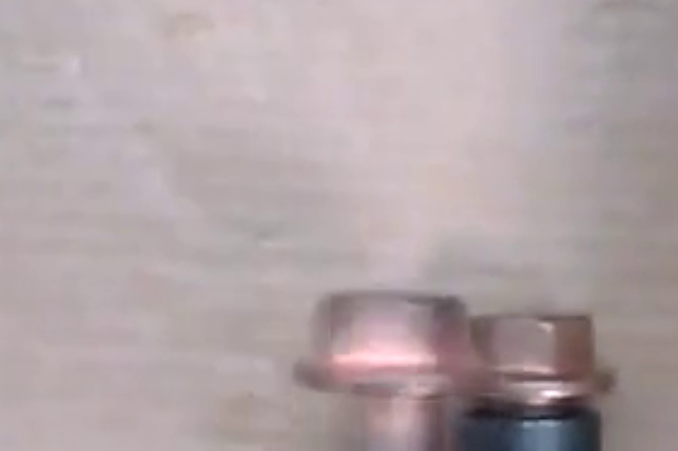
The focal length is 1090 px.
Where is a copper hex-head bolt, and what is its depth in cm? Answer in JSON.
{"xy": [539, 362], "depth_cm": 12.7}
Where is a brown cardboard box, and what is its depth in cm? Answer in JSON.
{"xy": [51, 102], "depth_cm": 15.3}
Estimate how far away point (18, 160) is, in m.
0.154
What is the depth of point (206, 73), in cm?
15.0
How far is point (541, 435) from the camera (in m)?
0.125
